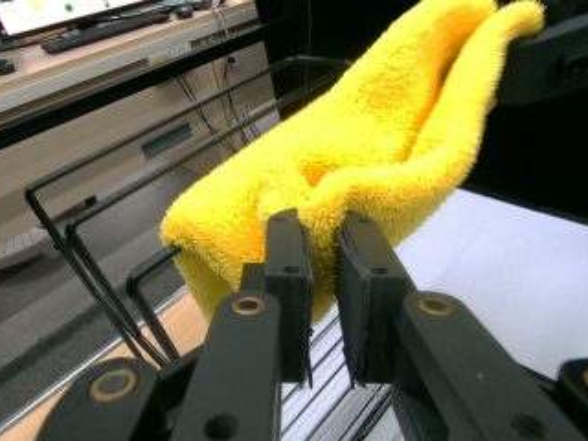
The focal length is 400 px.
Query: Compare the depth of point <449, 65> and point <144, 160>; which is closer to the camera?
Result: point <449, 65>
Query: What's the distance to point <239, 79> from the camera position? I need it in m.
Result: ~1.56 metres
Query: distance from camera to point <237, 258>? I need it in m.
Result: ~0.11 metres
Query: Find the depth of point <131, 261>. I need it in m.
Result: ~1.55 metres
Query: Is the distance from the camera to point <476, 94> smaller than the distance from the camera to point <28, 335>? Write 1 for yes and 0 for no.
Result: 1
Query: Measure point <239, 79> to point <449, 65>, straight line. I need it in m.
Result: ~1.52 metres
